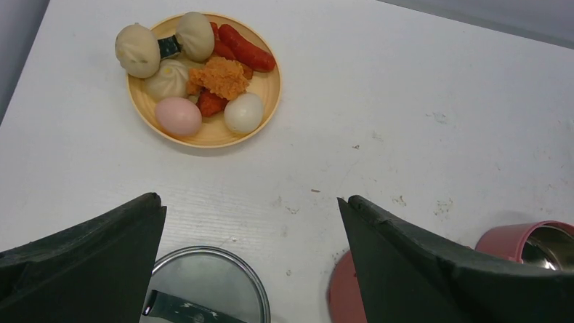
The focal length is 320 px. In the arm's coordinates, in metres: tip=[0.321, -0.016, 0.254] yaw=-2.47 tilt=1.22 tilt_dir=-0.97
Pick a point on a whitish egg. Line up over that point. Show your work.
Whitish egg: at (176, 111)
Going straight down, the gripper lands at: (220, 243)
Offset right in the image ≈ -0.063 m
Offset up in the image ≈ 0.144 m
Image right, in the arm's axes = (cos(yaw), sin(yaw)) = (cos(-2.47), sin(-2.47)) = (-0.783, -0.622)
Image up, in the arm's axes = (-sin(yaw), cos(yaw)) = (0.622, -0.783)
Move = offset right * image right + offset up * image up = -0.063 * (-0.783, -0.622) + 0.144 * (0.622, -0.783) = (0.139, -0.074) m
Goal = tip + move = (0.321, -0.016) + (0.139, -0.074) = (0.460, -0.090) m
Distance to move = sqrt(0.139^2 + (-0.074)^2) = 0.157 m
Lined up to begin with (within 0.02 m)? 0.157 >= 0.02, so no
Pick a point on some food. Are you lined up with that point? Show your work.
Food: at (136, 46)
Going straight down, the gripper lands at: (220, 243)
Offset right in the image ≈ -0.110 m
Offset up in the image ≈ 0.201 m
Image right, in the arm's axes = (cos(yaw), sin(yaw)) = (cos(-2.47), sin(-2.47)) = (-0.783, -0.622)
Image up, in the arm's axes = (-sin(yaw), cos(yaw)) = (0.622, -0.783)
Move = offset right * image right + offset up * image up = -0.110 * (-0.783, -0.622) + 0.201 * (0.622, -0.783) = (0.211, -0.089) m
Goal = tip + move = (0.321, -0.016) + (0.211, -0.089) = (0.532, -0.105) m
Distance to move = sqrt(0.211^2 + (-0.089)^2) = 0.229 m
Lined up (within 0.02 m)? 0.229 >= 0.02, so no
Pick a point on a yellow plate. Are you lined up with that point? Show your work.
Yellow plate: at (213, 137)
Going straight down, the gripper lands at: (220, 243)
Offset right in the image ≈ -0.018 m
Offset up in the image ≈ 0.132 m
Image right, in the arm's axes = (cos(yaw), sin(yaw)) = (cos(-2.47), sin(-2.47)) = (-0.783, -0.622)
Image up, in the arm's axes = (-sin(yaw), cos(yaw)) = (0.622, -0.783)
Move = offset right * image right + offset up * image up = -0.018 * (-0.783, -0.622) + 0.132 * (0.622, -0.783) = (0.096, -0.092) m
Goal = tip + move = (0.321, -0.016) + (0.096, -0.092) = (0.417, -0.108) m
Distance to move = sqrt(0.096^2 + (-0.092)^2) = 0.133 m
Lined up (within 0.02 m)? 0.133 >= 0.02, so no
